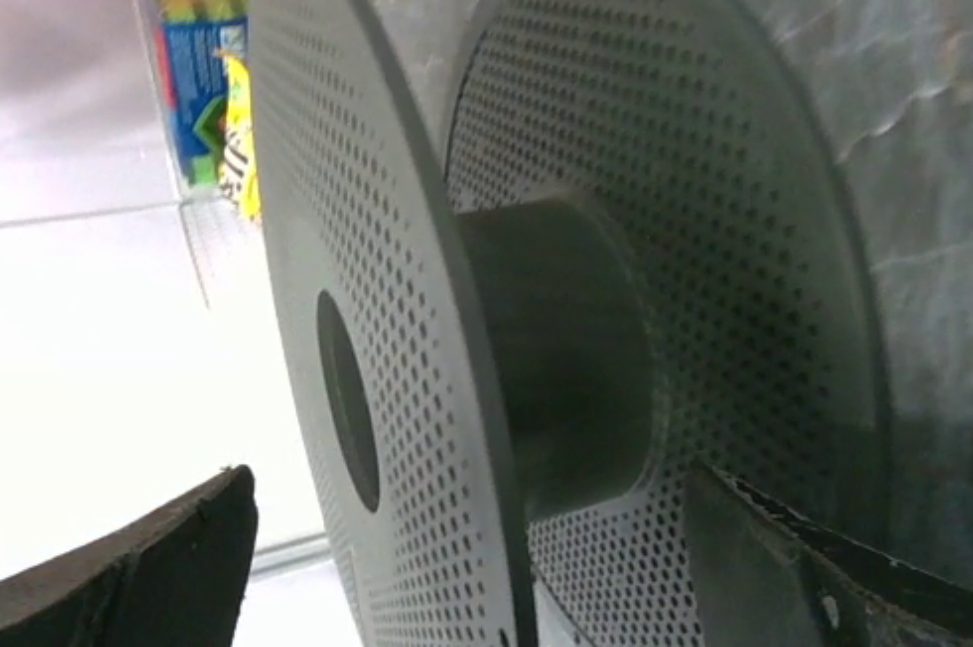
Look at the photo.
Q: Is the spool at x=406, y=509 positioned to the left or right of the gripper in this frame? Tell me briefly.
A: From what I can see, left.
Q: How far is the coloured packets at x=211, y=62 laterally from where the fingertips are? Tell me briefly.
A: From here, 14.9 centimetres left.
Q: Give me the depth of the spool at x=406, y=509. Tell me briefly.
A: Close to 14.2 centimetres.
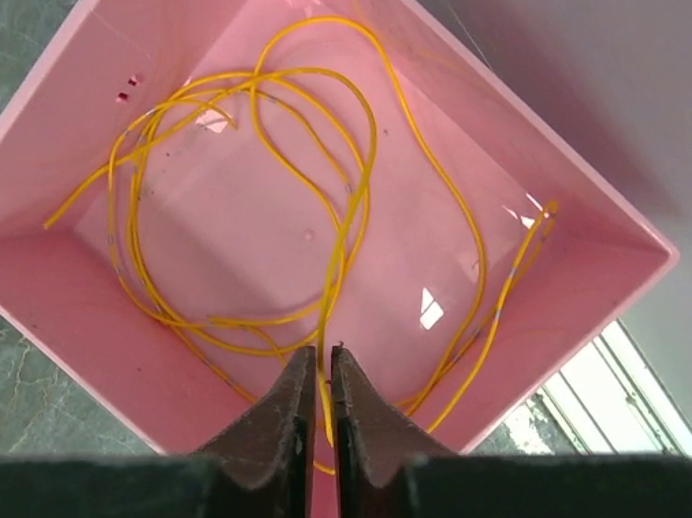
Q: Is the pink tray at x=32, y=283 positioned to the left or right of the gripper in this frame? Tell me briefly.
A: From what I can see, left.
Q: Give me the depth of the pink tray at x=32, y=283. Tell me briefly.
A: Close to 18.4 centimetres.
